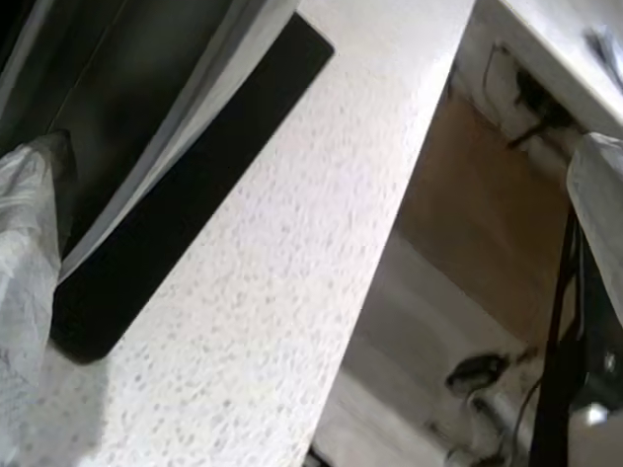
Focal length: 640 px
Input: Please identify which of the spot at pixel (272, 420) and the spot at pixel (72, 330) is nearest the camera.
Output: spot at pixel (72, 330)
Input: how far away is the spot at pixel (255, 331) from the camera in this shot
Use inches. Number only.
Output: 12.1
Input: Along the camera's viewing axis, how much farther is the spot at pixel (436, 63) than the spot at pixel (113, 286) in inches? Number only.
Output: 12.2
